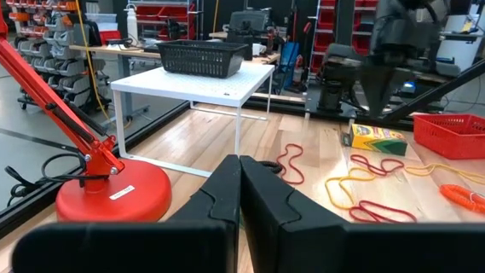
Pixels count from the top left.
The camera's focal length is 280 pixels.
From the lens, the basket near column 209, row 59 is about 49.0 centimetres away.
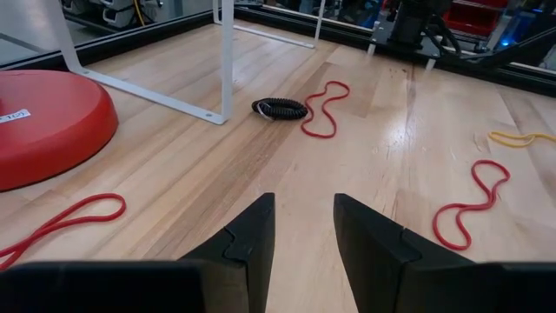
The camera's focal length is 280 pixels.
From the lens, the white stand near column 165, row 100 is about 30.3 centimetres away.
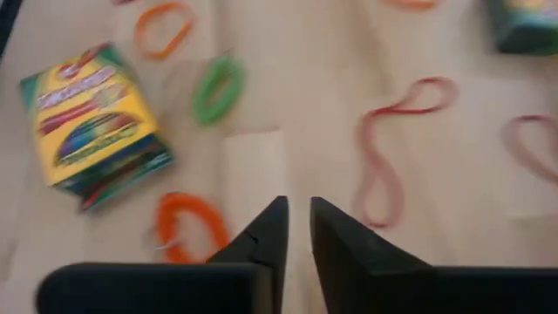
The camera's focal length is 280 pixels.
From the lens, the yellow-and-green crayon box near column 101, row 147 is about 18.4 centimetres away.
